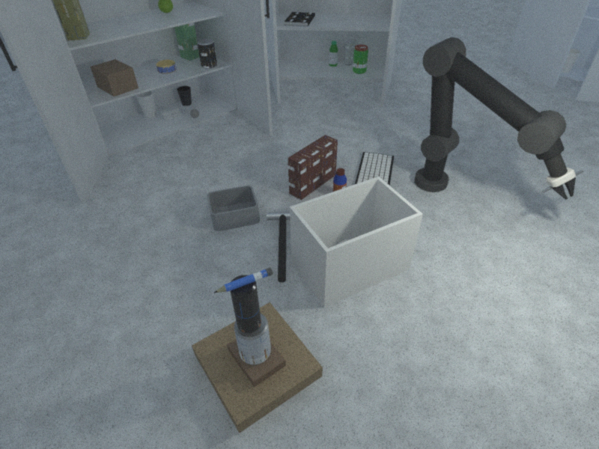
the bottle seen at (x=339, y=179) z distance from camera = 144.8 cm
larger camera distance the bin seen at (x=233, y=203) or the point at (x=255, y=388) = the bin seen at (x=233, y=203)
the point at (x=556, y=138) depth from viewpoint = 113.2 cm
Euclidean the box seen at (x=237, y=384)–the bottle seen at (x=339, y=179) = 78.4 cm
